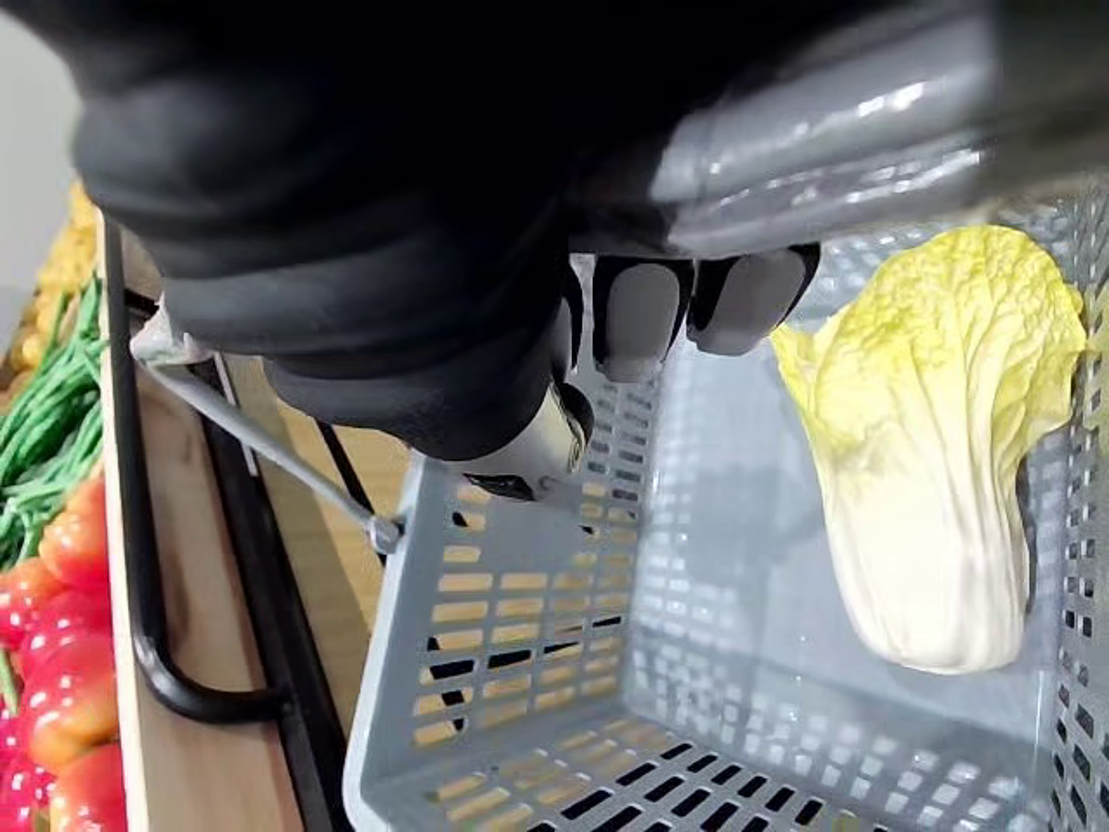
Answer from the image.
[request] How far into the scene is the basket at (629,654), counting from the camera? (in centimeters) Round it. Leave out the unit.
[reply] 34
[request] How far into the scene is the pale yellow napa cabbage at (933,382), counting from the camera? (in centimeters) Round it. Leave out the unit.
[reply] 21
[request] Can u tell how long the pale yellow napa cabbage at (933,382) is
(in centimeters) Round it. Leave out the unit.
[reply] 18
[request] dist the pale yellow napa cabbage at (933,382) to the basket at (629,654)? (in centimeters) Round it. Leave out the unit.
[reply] 23
